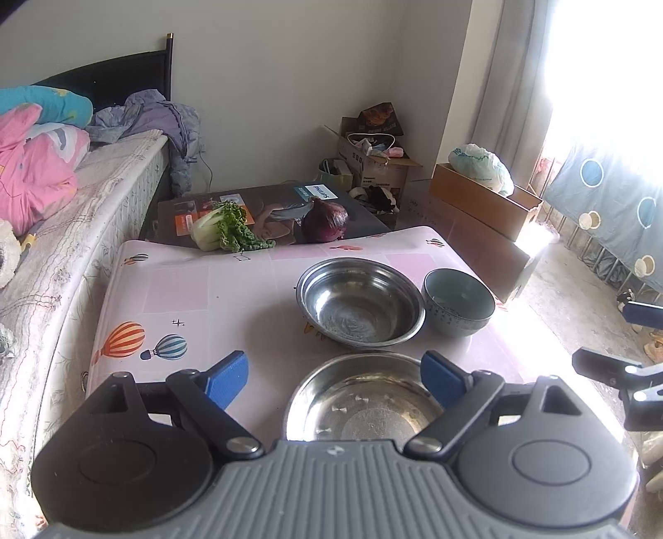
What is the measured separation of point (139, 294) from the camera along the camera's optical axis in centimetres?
40.1

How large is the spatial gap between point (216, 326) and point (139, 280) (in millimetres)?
172

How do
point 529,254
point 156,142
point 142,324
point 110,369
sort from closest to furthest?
point 110,369 < point 142,324 < point 529,254 < point 156,142

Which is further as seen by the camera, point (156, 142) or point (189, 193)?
point (189, 193)

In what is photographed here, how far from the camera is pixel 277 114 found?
62.24 inches

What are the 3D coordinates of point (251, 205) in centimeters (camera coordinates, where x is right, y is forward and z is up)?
(-21.4, 76.6, 20.1)

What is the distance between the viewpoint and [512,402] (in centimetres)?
8.0

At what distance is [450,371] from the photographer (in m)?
0.111

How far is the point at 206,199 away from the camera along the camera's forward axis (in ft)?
2.512

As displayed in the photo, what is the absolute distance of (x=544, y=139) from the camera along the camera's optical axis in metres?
1.081

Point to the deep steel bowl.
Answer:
[361, 301]

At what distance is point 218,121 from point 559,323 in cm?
211.5

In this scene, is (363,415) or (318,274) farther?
(318,274)

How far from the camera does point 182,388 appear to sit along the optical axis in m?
0.081

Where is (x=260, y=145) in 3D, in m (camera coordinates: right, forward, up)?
(-0.433, 1.671, 0.812)

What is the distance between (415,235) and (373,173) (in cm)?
107.2

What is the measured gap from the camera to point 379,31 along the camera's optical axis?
1392 millimetres

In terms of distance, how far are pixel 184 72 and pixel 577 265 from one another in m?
2.868
